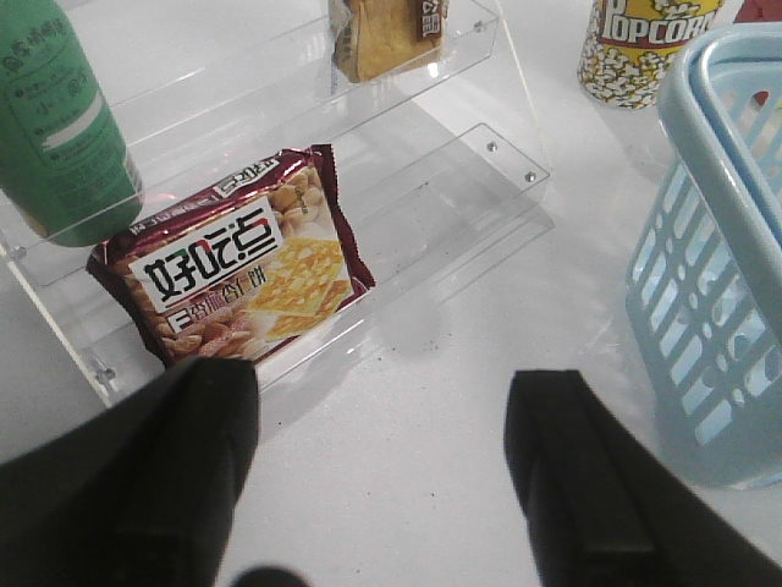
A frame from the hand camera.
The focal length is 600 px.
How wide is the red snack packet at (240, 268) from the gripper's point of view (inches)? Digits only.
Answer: 5.3
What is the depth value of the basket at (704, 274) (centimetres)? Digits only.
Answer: 32.1
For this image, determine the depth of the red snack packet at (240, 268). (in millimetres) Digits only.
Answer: 343
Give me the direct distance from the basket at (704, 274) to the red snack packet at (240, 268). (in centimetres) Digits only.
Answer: 25.4
